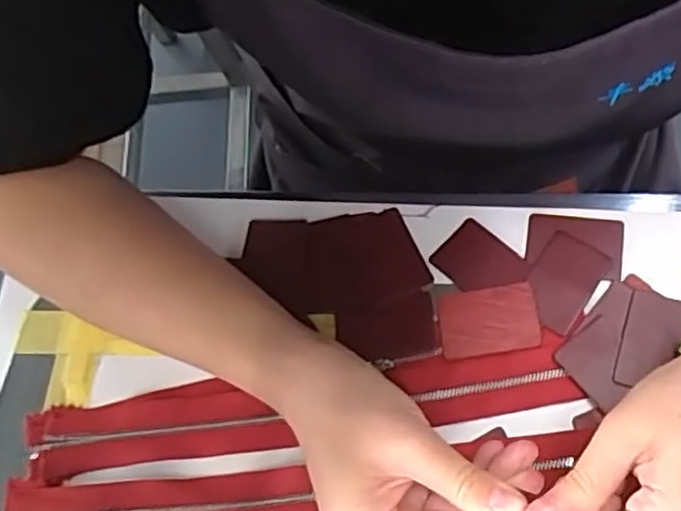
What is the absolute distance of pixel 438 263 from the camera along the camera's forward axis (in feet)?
1.214

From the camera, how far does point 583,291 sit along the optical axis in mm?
339

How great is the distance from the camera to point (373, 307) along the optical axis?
1.207 feet

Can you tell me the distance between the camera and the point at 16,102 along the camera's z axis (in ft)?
1.114

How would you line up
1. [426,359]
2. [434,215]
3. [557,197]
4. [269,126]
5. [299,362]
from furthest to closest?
[269,126]
[557,197]
[434,215]
[426,359]
[299,362]

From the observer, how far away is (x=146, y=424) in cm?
36.9

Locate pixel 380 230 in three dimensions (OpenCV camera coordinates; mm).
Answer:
(25, -13, 383)

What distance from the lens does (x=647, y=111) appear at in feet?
1.094

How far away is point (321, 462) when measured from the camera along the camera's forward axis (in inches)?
10.97

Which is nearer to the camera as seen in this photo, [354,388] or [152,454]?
[354,388]

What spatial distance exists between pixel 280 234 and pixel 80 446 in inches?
5.86

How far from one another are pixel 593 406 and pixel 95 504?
24.5 cm

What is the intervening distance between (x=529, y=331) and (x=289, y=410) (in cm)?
12.7

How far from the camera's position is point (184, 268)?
13.47 inches

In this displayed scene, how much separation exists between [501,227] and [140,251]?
0.181 metres

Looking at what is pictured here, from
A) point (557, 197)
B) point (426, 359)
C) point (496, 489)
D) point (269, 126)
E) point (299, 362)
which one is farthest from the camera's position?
point (269, 126)

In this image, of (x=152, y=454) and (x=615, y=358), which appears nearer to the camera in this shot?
(x=615, y=358)

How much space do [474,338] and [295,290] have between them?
10.2cm

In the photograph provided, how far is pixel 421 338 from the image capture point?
35.4 cm

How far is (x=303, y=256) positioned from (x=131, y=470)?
13.8 cm

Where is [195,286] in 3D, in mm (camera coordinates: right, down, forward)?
(-63, 16, 337)

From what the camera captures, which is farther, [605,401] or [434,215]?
[434,215]

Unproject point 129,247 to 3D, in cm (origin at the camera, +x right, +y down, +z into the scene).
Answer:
(-9.2, -0.2, 34.4)
